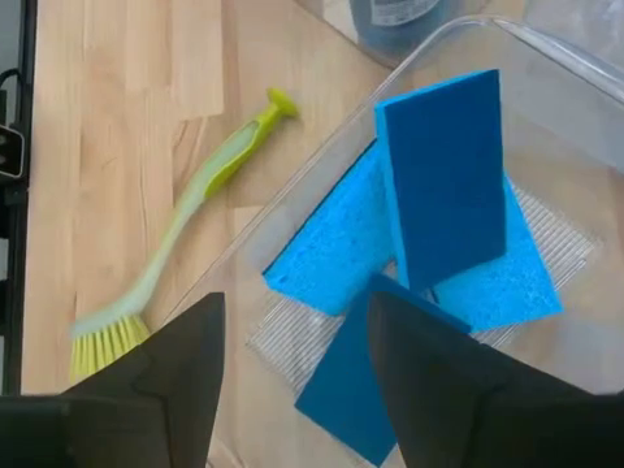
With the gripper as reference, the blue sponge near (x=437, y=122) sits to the right.
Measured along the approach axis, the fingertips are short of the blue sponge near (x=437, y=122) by 11cm.
